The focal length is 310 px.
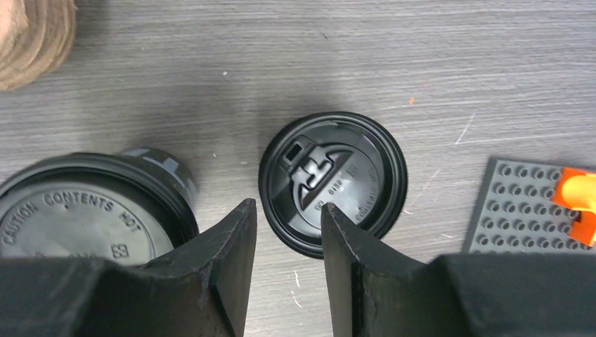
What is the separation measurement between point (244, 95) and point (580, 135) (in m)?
0.290

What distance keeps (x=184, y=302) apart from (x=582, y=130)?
346 millimetres

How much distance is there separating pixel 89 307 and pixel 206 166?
19.5cm

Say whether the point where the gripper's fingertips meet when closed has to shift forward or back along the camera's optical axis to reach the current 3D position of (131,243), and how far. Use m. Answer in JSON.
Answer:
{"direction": "back", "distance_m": 0.025}

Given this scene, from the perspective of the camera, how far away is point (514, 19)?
22.6 centimetres

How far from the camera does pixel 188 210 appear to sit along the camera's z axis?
13.8 centimetres

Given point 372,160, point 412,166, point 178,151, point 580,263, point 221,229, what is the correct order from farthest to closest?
point 412,166 > point 178,151 > point 372,160 > point 221,229 > point 580,263

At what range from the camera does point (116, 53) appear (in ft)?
0.636

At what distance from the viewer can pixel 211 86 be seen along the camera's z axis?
20.8 centimetres

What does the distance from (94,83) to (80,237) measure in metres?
0.121

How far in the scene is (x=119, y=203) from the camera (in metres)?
0.119

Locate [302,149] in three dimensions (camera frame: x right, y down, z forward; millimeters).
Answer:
(5, -14, 187)

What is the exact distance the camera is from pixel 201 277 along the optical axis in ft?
0.206

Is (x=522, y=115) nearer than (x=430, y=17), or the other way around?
(x=430, y=17)

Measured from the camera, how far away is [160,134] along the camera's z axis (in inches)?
8.32

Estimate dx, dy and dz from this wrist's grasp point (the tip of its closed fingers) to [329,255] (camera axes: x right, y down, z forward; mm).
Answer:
(16, 13, -36)

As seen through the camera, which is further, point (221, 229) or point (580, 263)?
point (221, 229)

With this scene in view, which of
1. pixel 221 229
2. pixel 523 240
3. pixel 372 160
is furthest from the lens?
pixel 523 240

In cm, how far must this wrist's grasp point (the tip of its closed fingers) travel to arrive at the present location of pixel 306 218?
5.0

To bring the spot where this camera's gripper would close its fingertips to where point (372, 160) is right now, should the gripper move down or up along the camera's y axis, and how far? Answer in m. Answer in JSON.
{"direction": "up", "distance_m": 0.026}

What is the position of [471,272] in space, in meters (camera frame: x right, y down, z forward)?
(0.020, 0.011, 0.033)

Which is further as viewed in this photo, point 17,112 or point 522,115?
point 522,115

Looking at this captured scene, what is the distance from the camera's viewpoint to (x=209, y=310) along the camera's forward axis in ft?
0.221

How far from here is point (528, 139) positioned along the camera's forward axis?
25.6 cm

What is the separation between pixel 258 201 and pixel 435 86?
0.162m

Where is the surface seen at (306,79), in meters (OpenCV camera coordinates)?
(0.009, -0.066, 0.216)

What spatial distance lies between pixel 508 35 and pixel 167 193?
0.264 metres
